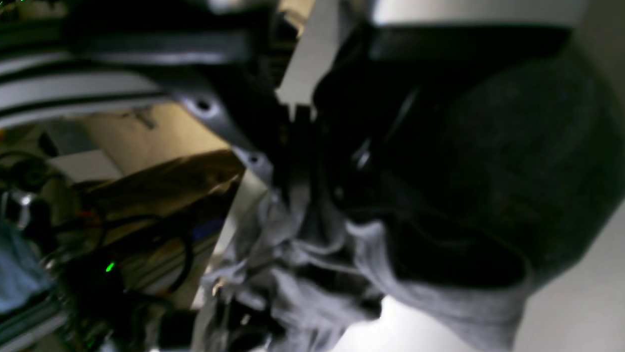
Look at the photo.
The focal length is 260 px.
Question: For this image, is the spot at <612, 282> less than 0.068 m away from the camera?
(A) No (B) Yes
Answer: (A)

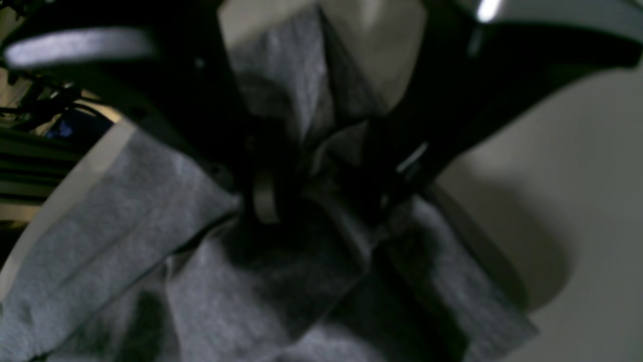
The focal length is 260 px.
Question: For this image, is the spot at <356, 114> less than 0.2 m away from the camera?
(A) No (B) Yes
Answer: (B)

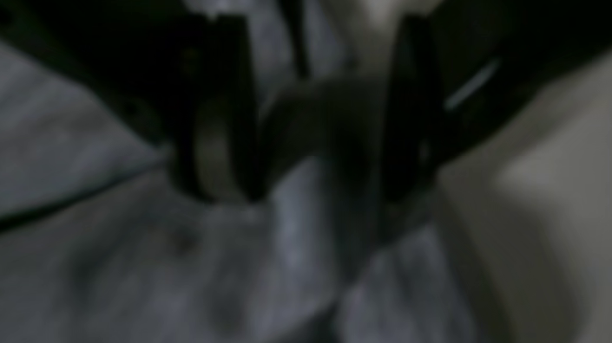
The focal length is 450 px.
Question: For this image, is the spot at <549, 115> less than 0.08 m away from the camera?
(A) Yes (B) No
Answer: (B)

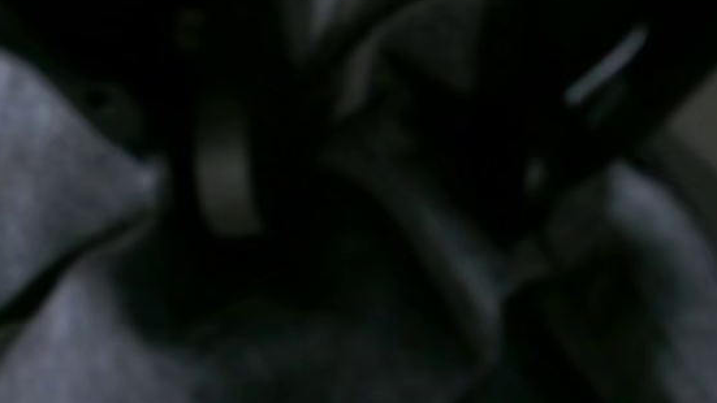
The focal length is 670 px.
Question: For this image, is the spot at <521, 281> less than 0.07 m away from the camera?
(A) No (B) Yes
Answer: (A)

